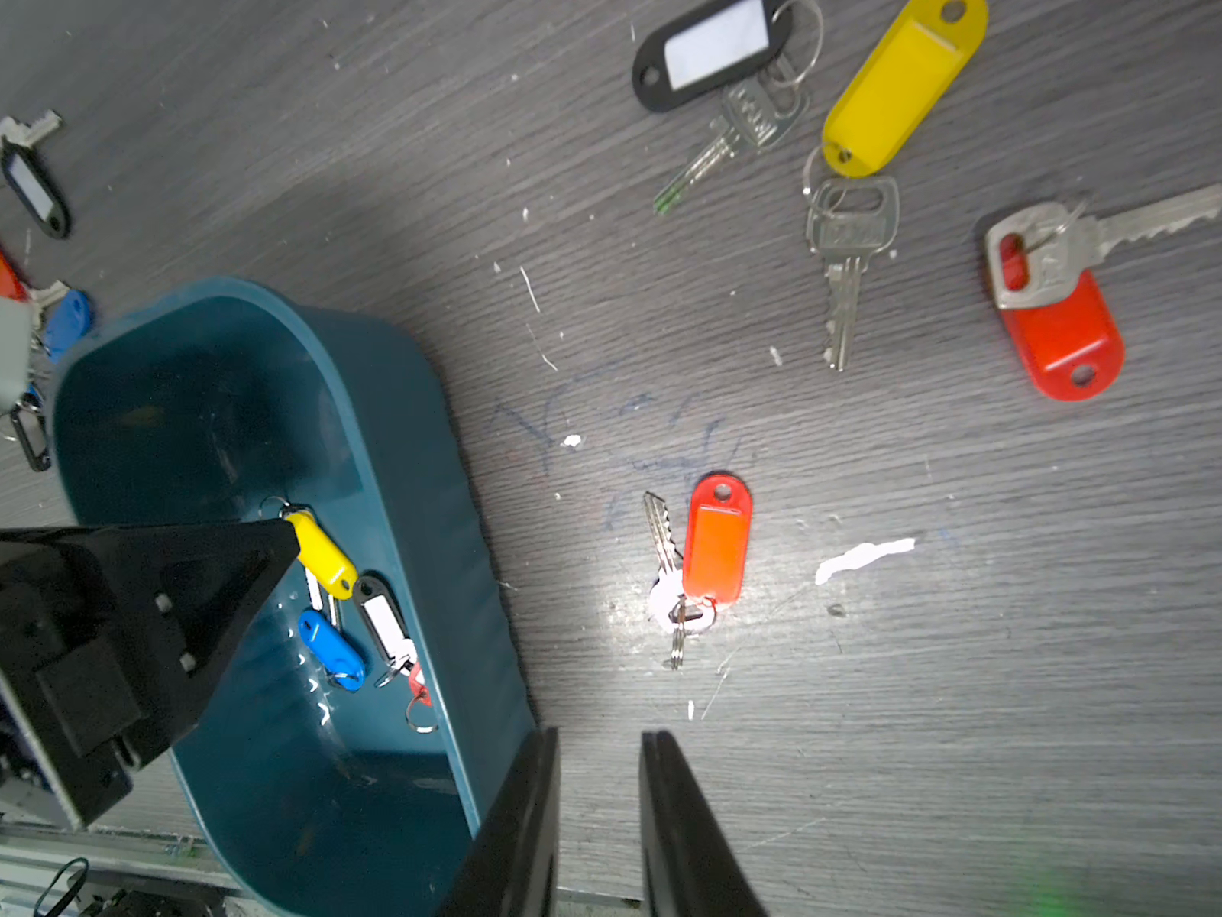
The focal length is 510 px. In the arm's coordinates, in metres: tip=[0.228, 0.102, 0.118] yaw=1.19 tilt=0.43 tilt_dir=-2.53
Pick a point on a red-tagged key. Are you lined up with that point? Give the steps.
Red-tagged key: at (716, 540)
Going straight down, the gripper lands at: (720, 543)
Offset right in the picture ≈ -0.003 m
Offset up in the picture ≈ 0.001 m
Picture right, in the arm's axes = (cos(yaw), sin(yaw)) = (cos(1.19), sin(1.19)) = (0.372, 0.928)
Picture up, in the arm's axes = (-sin(yaw), cos(yaw)) = (-0.928, 0.372)
Move = offset right × picture right + offset up × picture up = -0.003 × (0.372, 0.928) + 0.001 × (-0.928, 0.372) = (-0.002, -0.002) m
Target = tip + move = (0.228, 0.102) + (-0.002, -0.002) = (0.226, 0.100) m
Distance to move = √((-0.002)² + (-0.002)²) = 0.003 m
Lined up (within 0.02 m)? 0.003 < 0.02, so yes
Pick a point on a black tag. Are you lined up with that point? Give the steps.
Black tag: at (382, 620)
Going straight down, the gripper lands at: (720, 543)
Offset right in the picture ≈ -0.161 m
Offset up in the picture ≈ -0.059 m
Picture right, in the arm's axes = (cos(yaw), sin(yaw)) = (cos(1.19), sin(1.19)) = (0.372, 0.928)
Picture up, in the arm's axes = (-sin(yaw), cos(yaw)) = (-0.928, 0.372)
Move = offset right × picture right + offset up × picture up = -0.161 × (0.372, 0.928) + (-0.059) × (-0.928, 0.372) = (-0.005, -0.171) m
Target = tip + move = (0.228, 0.102) + (-0.005, -0.171) = (0.223, -0.069) m
Distance to move = √((-0.005)² + (-0.171)²) = 0.171 m
Lined up (within 0.02 m)? 0.171 ≥ 0.02, so no
